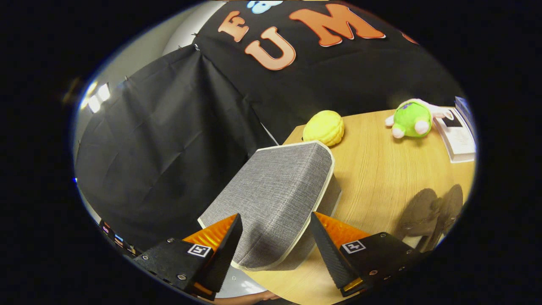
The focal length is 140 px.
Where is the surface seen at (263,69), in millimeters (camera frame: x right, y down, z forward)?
(-78, -655, 716)

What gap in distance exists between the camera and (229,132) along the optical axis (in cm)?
88.6

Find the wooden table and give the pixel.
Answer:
(381,169)

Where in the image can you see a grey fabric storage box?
(275, 198)

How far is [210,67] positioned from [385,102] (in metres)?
1.18

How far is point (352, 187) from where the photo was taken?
371 millimetres

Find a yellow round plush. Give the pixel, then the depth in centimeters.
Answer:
(323, 127), 48.8 centimeters

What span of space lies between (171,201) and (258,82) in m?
1.06

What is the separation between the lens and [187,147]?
2.431ft

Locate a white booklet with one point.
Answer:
(459, 135)

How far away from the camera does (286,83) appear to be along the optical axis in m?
0.75

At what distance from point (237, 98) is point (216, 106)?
0.16 m

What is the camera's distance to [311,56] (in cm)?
51.8

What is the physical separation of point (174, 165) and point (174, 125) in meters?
0.29

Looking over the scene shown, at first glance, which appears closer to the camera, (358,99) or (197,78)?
(358,99)

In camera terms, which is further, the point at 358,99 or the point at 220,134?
the point at 220,134

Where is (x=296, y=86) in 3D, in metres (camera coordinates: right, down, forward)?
(0.128, -0.502, 0.739)

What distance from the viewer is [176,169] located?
2.301 ft

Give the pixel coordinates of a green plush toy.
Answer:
(412, 119)

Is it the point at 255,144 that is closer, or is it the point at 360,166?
the point at 360,166

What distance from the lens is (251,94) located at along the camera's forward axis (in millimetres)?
945

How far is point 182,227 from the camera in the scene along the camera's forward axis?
0.62 metres
